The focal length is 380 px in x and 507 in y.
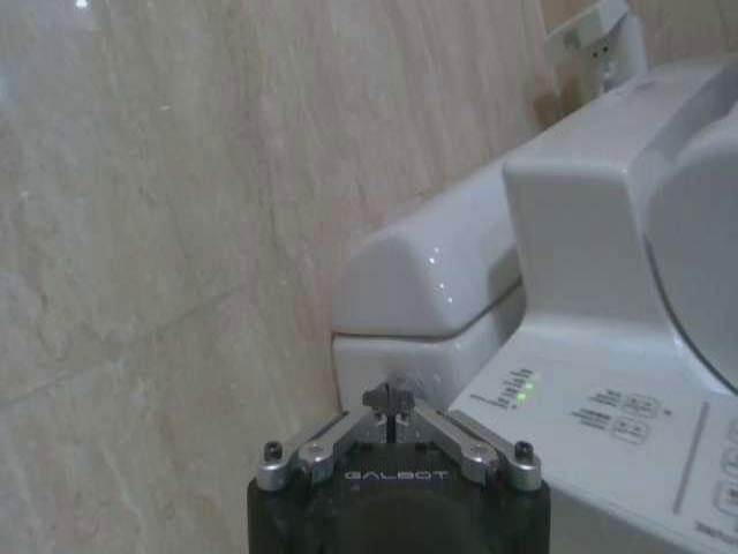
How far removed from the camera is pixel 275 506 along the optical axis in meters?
0.112

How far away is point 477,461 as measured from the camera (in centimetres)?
12.3

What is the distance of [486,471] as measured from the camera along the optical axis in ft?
0.400

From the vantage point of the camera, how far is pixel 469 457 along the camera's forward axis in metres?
0.124

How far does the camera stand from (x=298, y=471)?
12.4 cm

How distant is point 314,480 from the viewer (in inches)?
4.84

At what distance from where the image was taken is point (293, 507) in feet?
0.368

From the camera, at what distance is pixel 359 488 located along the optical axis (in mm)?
119

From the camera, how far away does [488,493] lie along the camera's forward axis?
0.121 meters

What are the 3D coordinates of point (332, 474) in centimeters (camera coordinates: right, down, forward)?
(-1.4, 4.8, 12.7)
